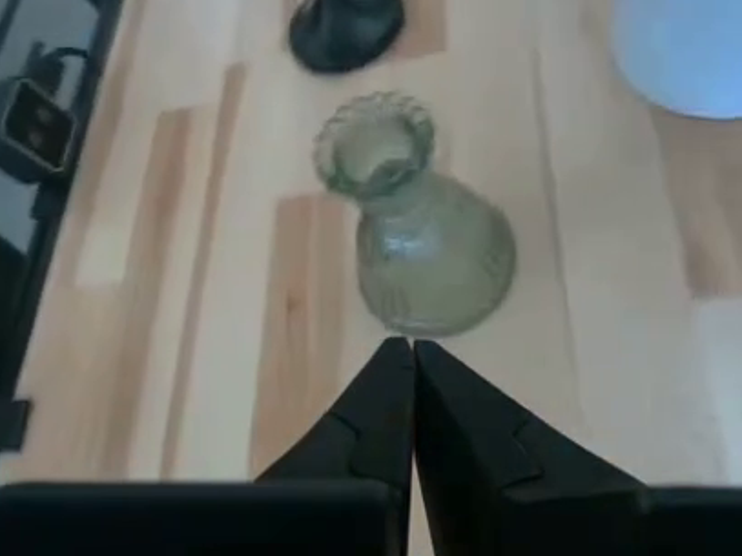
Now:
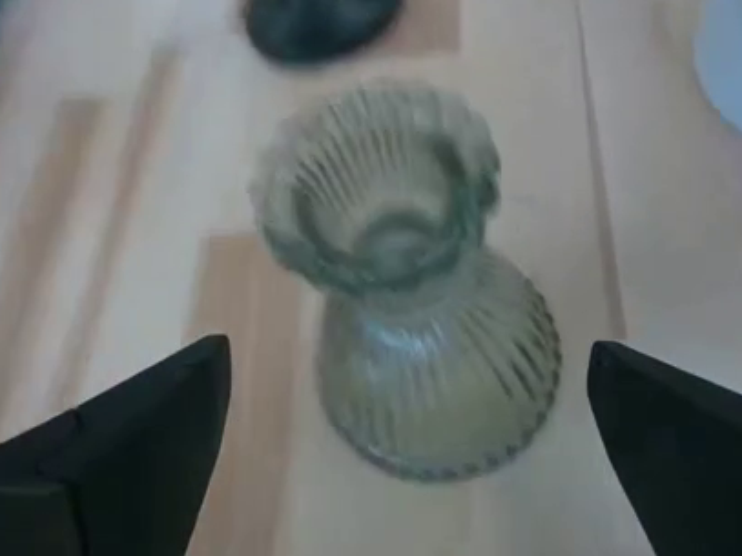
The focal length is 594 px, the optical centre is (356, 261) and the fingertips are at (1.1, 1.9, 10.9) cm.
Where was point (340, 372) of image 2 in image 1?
[370, 273]
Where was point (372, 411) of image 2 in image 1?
[391, 292]
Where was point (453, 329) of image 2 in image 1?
[434, 232]
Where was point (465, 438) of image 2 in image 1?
[452, 306]
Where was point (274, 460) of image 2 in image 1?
[333, 334]
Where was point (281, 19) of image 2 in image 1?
[315, 39]
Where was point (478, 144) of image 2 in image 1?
[422, 120]
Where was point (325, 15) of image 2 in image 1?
[347, 33]
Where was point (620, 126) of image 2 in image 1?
[559, 94]
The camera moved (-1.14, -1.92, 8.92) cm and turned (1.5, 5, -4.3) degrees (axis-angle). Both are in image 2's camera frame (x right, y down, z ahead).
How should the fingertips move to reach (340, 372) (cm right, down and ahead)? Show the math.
In image 1: (370, 273)
Lens distortion: small
With the camera's turn undone = (370, 273) rotated by (-1.5, -5, 4.3) degrees = (317, 288)
Parallax in y = 288 - 372 = -84 px
Pixels from centre = 288 - 261 = 27 px
Depth = (focal length * move down - pixels from centre * move ahead) / parallax = (594 * (-1.92) - 27 * 8.92) / (-84) = (-1140.48 - 240.84) / (-84) = -1381.32 / (-84) = 16.4 cm
Right of the camera = (x - centre x) * depth / focal length = (340 - 356) * 16.4 / 594 = -0.4 cm
Down from the camera = (y - centre y) * depth / focal length = (372 - 261) * 16.4 / 594 = 3.1 cm
Offset = (right, down, depth) - fingertips = (-0.4, 3.1, 16.4) - (1.1, 1.9, 10.9) = (-1.5, 1.2, 5.5) cm
If I closed now, would that point be between the fingertips? no
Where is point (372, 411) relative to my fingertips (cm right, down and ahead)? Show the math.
In image 1: (391, 292)
Lens distortion: small
With the camera's turn undone = (391, 292) rotated by (-1.5, -5, 4.3) degrees = (336, 308)
Parallax in y = 308 - 411 = -103 px
Pixels from centre = 308 - 261 = 47 px
Depth = (focal length * move down - pixels from centre * move ahead) / parallax = (594 * (-1.92) - 47 * 8.92) / (-103) = (-1140.48 - 419.24) / (-103) = -1559.72 / (-103) = 15.1 cm
Right of the camera = (x - centre x) * depth / focal length = (372 - 356) * 15.1 / 594 = 0.4 cm
Down from the camera = (y - centre y) * depth / focal length = (411 - 261) * 15.1 / 594 = 3.8 cm
Offset = (right, down, depth) - fingertips = (0.4, 3.8, 15.1) - (1.1, 1.9, 10.9) = (-0.7, 1.9, 4.2) cm
If I closed now, would that point be between the fingertips? no
